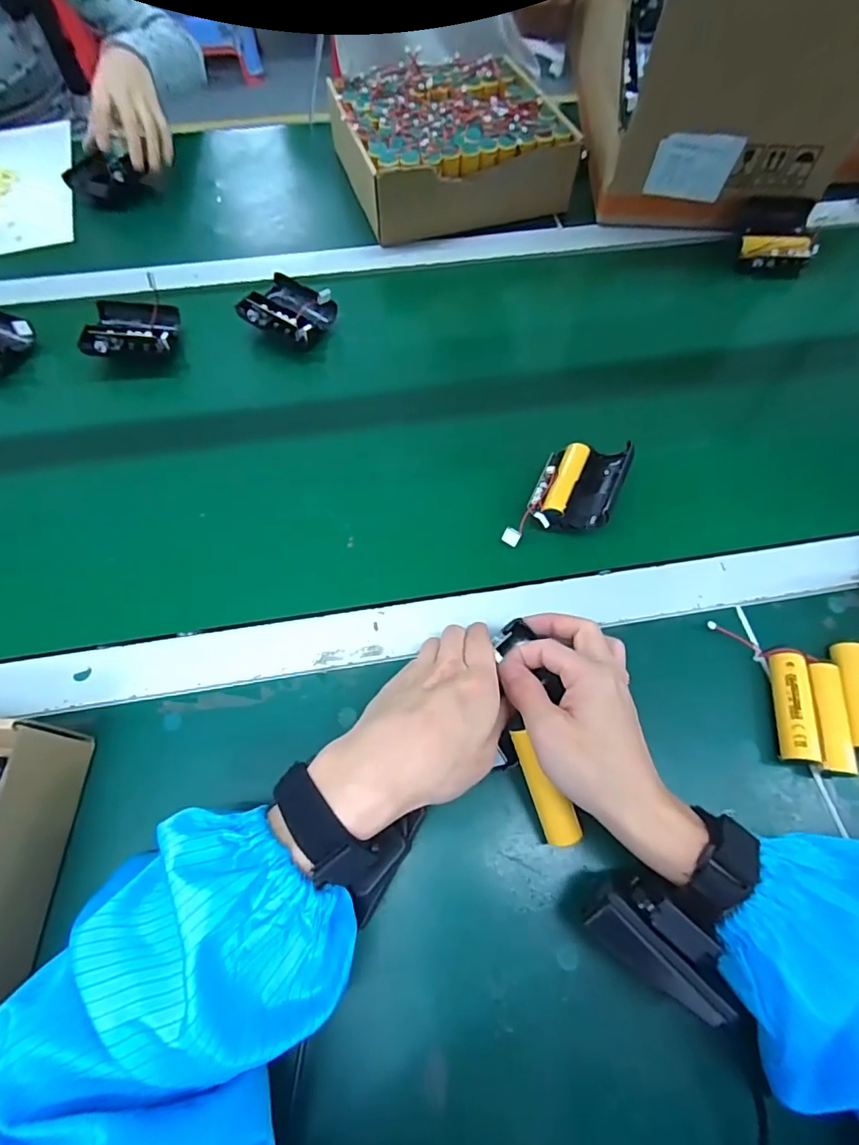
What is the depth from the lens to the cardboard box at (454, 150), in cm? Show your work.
Opposite edges: (333, 147), (582, 147)
True size across the view ≈ 29.7 cm
Apparent size = 582 − 333 = 249 px
Focal length ≈ 510 px
Depth = focal length × true size ÷ apparent size = 510 × 29.7 ÷ 249 = 60.8 cm
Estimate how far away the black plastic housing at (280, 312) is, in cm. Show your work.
Opposite edges: (250, 293), (327, 334)
True size across the view ≈ 8.8 cm
Apparent size = √((327 − 250)² + (334 − 293)²) = 87 px
Depth = focal length × true size ÷ apparent size = 510 × 8.8 ÷ 87 = 51.6 cm
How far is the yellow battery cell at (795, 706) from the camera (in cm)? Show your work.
Opposite edges: (787, 649), (801, 762)
True size across the view ≈ 7.7 cm
Apparent size = √((801 − 787)² + (762 − 649)²) = 114 px
Depth = focal length × true size ÷ apparent size = 510 × 7.7 ÷ 114 = 34.4 cm
